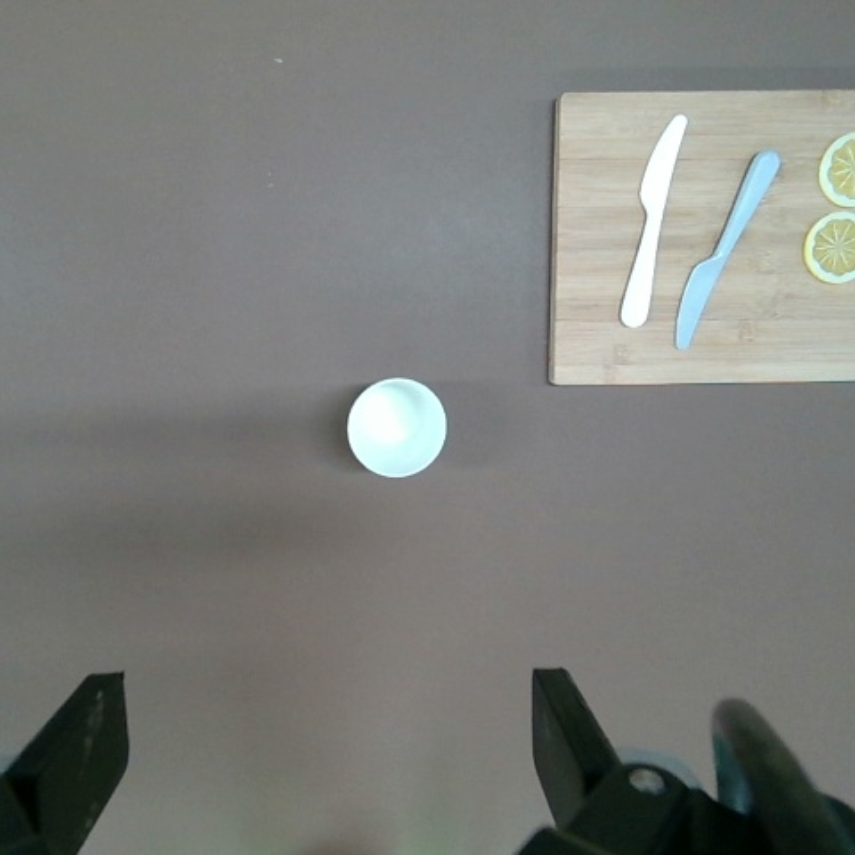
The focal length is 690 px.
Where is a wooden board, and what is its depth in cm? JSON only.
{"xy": [775, 325], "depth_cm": 59.0}
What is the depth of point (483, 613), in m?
0.638
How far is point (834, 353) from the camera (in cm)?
59.7
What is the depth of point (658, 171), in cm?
56.5
